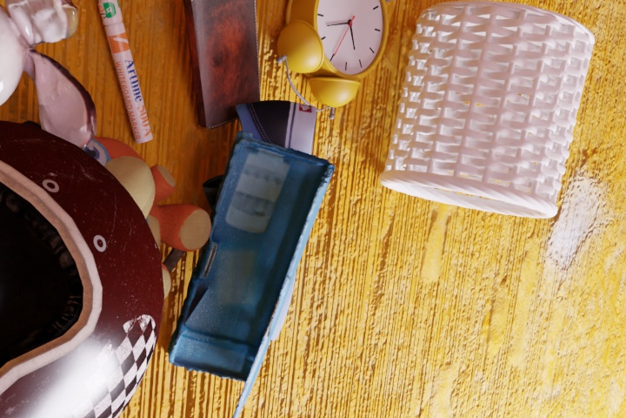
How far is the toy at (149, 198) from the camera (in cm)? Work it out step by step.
Endpoints: (89, 142), (171, 289)
True span: about 13.6 cm
Apparent span = sqrt((171 - 89)^2 + (289 - 142)^2) = 168 px
Focal length: about 800 px
Distance = focal length * true span / apparent span = 800 * 13.6 / 168 = 64.8 cm
